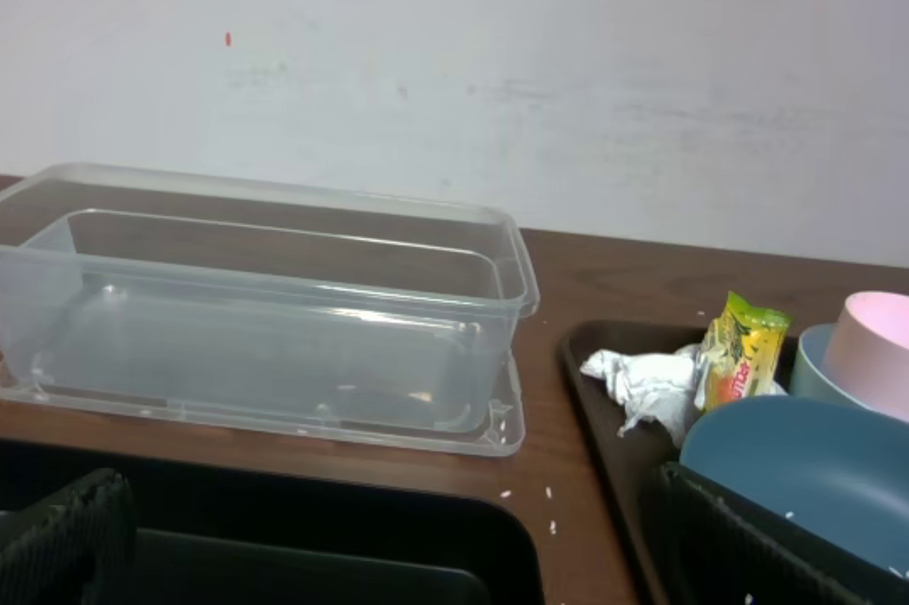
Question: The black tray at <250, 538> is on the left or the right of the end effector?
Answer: left

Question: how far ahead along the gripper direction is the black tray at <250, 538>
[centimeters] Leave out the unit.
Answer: 11.3

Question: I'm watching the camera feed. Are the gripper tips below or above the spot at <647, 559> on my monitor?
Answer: above

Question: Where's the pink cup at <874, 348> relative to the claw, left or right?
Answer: right

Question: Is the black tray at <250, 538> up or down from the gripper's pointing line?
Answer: down

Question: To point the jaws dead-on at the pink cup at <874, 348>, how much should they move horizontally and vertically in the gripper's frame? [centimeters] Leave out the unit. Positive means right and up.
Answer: (27.6, -8.5)

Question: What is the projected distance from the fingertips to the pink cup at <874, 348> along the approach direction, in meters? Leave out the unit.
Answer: 0.193

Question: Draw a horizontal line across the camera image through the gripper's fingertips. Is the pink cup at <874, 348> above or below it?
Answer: above

